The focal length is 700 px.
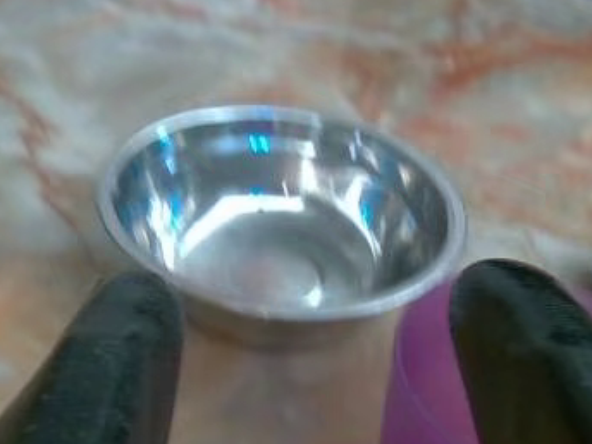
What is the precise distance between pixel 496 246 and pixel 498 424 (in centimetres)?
27.8

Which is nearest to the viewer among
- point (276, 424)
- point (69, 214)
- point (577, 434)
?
point (577, 434)

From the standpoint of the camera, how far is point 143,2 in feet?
1.908

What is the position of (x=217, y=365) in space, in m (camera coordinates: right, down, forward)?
(-0.031, 0.056, 0.267)

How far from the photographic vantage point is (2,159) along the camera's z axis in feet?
1.208

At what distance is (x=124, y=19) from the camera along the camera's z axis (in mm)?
546

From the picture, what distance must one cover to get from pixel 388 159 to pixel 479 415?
235 mm

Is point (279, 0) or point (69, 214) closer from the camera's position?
point (69, 214)

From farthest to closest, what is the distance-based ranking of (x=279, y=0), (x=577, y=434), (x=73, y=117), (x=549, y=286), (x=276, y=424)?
(x=279, y=0) > (x=73, y=117) > (x=276, y=424) > (x=549, y=286) > (x=577, y=434)

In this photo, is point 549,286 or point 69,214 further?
point 69,214

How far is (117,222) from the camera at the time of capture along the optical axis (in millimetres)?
259

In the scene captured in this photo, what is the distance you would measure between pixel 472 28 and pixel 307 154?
35.1 centimetres

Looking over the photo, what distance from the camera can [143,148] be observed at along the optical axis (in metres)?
0.300

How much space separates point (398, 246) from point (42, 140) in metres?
0.214

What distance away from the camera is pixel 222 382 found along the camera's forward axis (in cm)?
26.1

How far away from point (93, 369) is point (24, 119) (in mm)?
369

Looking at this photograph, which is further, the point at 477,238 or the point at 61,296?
the point at 477,238

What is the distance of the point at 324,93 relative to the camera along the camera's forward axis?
18.70 inches

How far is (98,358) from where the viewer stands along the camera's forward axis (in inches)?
2.87

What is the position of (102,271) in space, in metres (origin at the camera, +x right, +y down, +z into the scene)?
(-0.085, 0.022, 0.302)

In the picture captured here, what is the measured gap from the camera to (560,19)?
66.2 centimetres

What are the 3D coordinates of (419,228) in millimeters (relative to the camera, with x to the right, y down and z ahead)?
(52, 3, 294)

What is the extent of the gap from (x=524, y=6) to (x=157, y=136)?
0.501m
